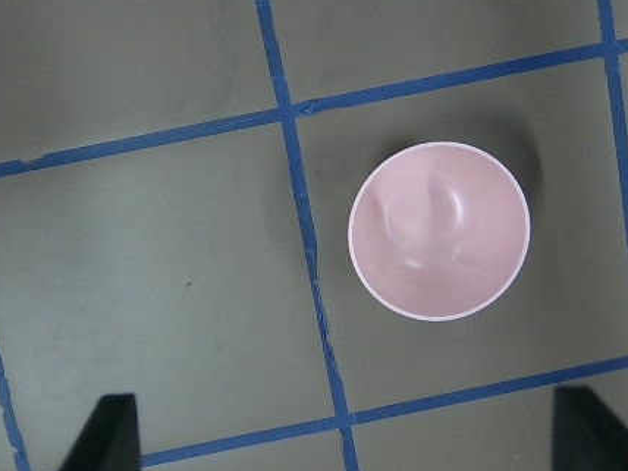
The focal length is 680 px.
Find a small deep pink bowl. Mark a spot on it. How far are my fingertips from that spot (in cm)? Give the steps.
Where the fingertips would meet: at (341, 406), depth ≈ 16.0 cm
Small deep pink bowl: at (439, 217), depth ≈ 49.1 cm
Ahead = object depth − fingertip depth = 49.1 − 16.0 = 33.1 cm
Right of the fingertips ≈ 9.6 cm
Down from the fingertips ≈ -1.7 cm
Straight-line distance = √(ahead² + right² + down²) = √(33.1² + 9.6² + (-1.7)²) = 34.5 cm
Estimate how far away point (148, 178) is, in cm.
48.1
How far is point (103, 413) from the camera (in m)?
0.136
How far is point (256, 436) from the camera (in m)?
0.514
